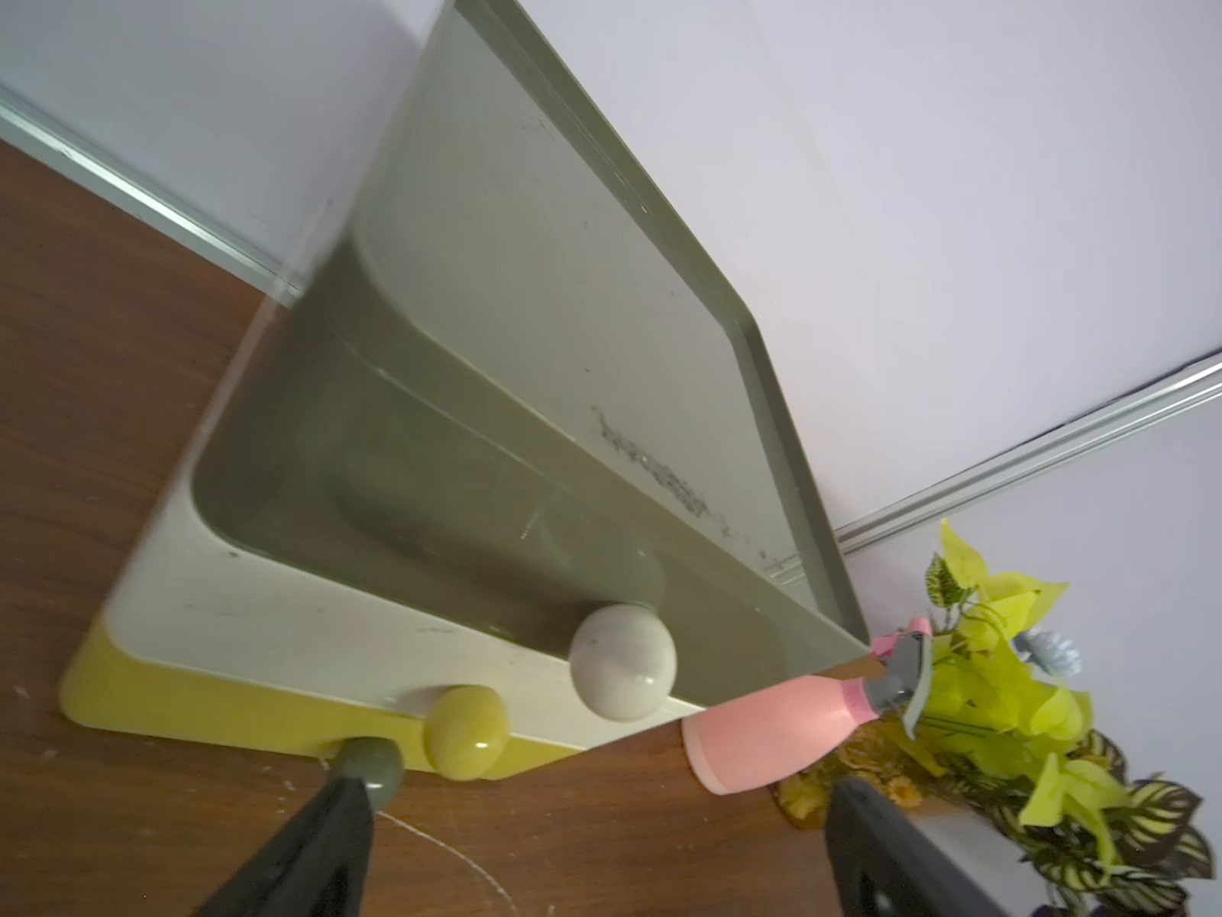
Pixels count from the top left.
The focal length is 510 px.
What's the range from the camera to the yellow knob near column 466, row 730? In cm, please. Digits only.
16.5
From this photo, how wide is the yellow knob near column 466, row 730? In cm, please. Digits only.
2.8
